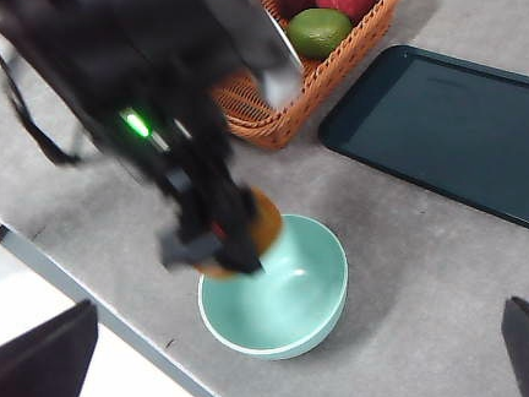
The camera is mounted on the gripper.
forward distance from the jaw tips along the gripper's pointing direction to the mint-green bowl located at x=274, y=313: 28.6cm
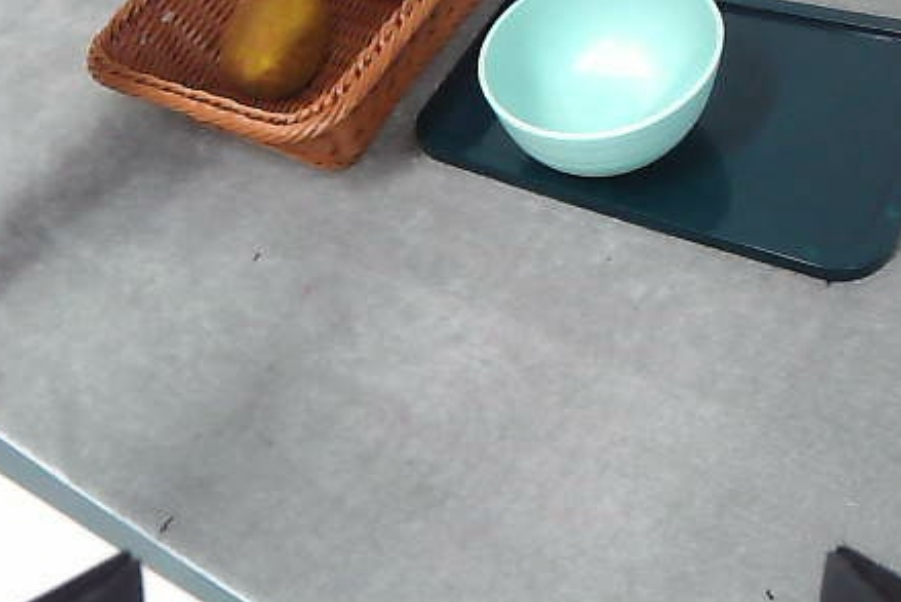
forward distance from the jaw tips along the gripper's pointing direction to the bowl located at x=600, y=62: 42.4cm
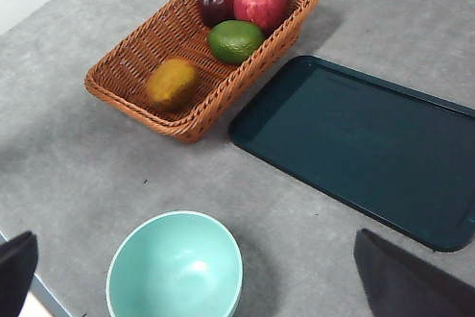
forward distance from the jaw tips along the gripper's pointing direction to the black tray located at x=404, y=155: 30.0cm
